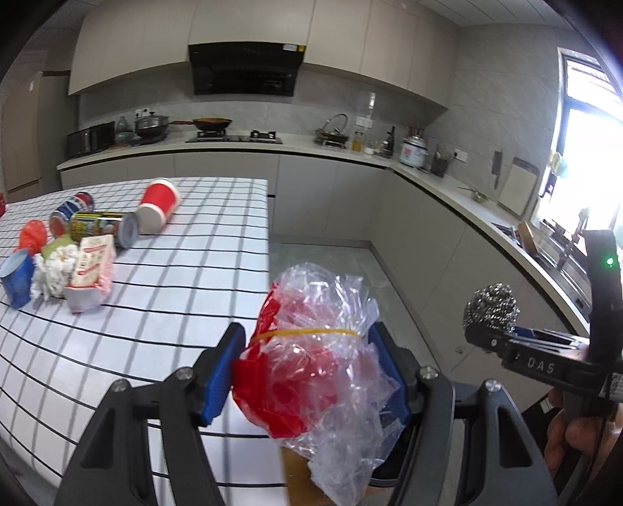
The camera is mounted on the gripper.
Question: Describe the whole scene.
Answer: A gripper holds a clear and red bundle with a yellow band around it in a kitchen with pale cabinets. On the left, a table with a white grid-patterned cover holds cups, cans and other litter. A counter with cookware runs along the back and right walls, with a bright window on the right.

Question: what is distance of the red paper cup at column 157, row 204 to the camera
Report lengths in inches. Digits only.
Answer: 11.9

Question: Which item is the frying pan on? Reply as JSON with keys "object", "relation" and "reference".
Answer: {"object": "frying pan", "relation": "on", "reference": "stove"}

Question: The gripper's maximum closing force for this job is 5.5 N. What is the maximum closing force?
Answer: 5.5 N

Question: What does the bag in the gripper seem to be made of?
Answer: It seems to be made of thin, crinkly plastic.

